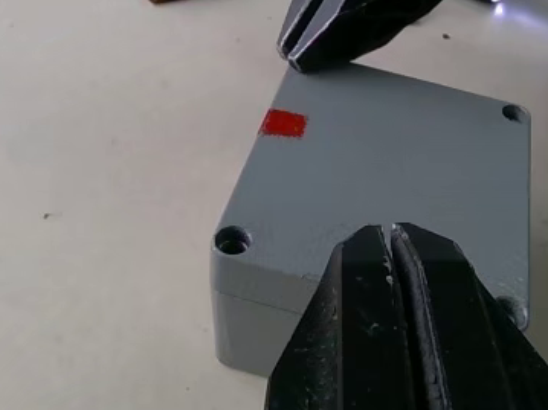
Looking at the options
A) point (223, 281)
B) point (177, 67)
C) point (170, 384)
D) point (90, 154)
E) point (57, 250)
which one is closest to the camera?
point (223, 281)

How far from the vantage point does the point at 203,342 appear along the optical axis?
0.178 metres

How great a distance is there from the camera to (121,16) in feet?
0.892

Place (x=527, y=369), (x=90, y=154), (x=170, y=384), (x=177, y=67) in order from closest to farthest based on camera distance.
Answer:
(x=527, y=369)
(x=170, y=384)
(x=90, y=154)
(x=177, y=67)

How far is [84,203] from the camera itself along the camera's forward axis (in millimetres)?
207

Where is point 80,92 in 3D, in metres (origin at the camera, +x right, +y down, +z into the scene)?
(-0.075, -0.044, 0.241)

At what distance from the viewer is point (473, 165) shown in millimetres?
143

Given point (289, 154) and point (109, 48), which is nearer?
point (289, 154)

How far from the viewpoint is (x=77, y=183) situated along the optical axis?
0.212 meters

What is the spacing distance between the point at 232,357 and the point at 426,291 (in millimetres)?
105

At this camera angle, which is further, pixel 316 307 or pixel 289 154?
pixel 289 154

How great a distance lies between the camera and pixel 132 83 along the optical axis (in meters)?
0.246

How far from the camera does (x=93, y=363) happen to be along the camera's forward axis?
0.567 ft

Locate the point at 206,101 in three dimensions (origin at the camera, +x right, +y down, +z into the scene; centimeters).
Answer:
(-2.6, -4.1, 24.1)

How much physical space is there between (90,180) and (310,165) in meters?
0.100

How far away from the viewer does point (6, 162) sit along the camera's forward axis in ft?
0.710

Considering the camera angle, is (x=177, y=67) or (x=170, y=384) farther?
(x=177, y=67)

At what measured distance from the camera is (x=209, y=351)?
17.6cm

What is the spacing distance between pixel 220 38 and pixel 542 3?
17.3 cm

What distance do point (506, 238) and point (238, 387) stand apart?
85 millimetres

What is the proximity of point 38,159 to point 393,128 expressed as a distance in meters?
0.131

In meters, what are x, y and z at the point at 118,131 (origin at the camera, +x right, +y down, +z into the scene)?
(-0.057, -0.027, 0.228)

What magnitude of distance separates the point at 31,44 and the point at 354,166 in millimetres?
174
